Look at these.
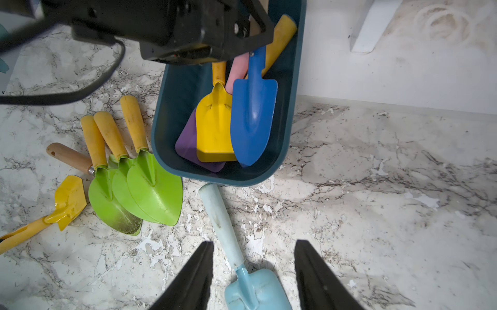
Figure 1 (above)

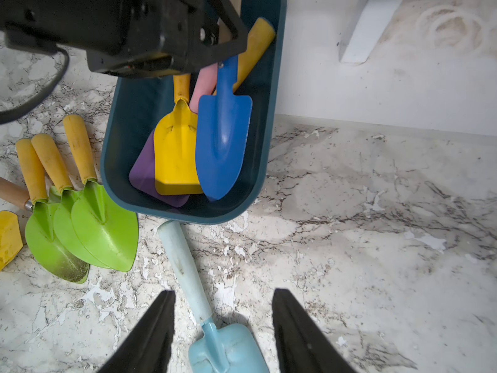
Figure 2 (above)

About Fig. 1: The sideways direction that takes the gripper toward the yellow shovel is left.
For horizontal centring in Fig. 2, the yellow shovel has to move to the right.
